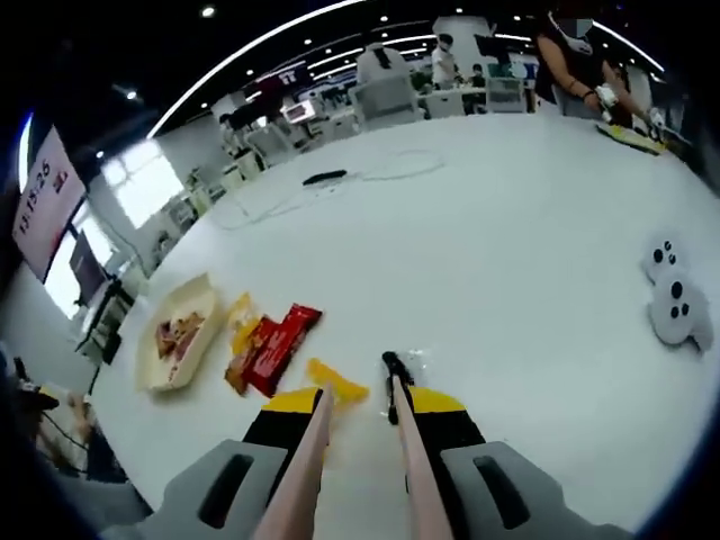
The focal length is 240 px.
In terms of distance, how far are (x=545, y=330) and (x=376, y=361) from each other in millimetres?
138

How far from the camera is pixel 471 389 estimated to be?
0.451 ft

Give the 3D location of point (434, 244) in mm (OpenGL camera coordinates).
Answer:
(78, 38, -250)

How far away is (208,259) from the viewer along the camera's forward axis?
0.447 meters

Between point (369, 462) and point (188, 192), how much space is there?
182.56 inches

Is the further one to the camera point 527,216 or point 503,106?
point 503,106

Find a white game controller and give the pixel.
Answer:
[675,298]

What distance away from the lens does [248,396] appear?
0.183 metres

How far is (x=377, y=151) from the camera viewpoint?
583 millimetres

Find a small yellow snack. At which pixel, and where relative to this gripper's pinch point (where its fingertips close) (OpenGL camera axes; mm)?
(340, 381), offset (-29, -22, -40)

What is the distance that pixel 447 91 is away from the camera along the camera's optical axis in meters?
2.021

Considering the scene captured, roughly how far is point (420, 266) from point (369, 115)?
5.540 ft

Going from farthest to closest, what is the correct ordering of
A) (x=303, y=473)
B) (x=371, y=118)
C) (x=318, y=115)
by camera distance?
(x=318, y=115), (x=371, y=118), (x=303, y=473)

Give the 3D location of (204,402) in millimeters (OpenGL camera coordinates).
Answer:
(-171, -132, -188)

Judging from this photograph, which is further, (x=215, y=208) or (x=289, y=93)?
(x=289, y=93)

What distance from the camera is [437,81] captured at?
249.0cm

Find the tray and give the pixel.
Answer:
(152, 366)

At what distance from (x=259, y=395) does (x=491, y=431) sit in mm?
188

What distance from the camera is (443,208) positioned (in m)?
0.294

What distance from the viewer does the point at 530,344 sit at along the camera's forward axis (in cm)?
14.1

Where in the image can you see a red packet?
(279, 340)
